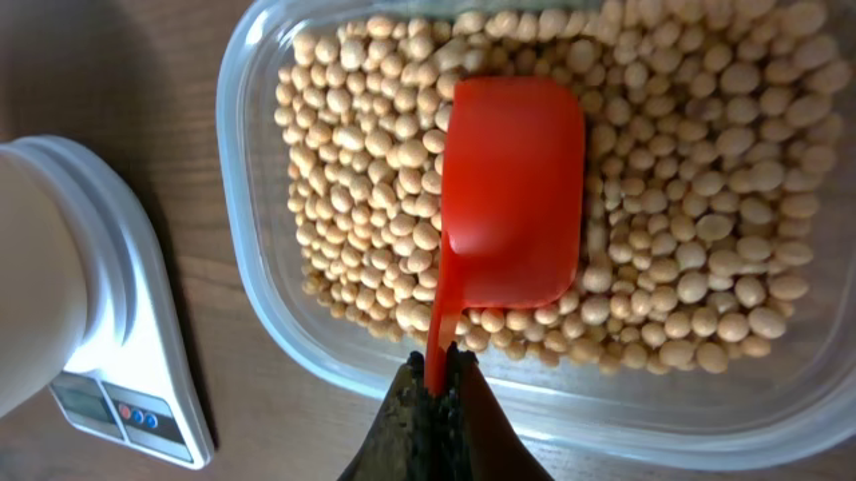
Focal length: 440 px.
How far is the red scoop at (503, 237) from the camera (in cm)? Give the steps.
Actual span ≈ 3.2 cm
Edges: (442, 232), (578, 244)
Span in pixels = sqrt((578 - 442)^2 + (244 - 232)^2) = 137 px
Distance = focal length * actual span / span in pixels = 440 * 3.2 / 137 = 10.3 cm
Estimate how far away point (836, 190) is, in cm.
8.6
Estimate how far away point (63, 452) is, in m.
0.396
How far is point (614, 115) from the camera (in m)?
0.101
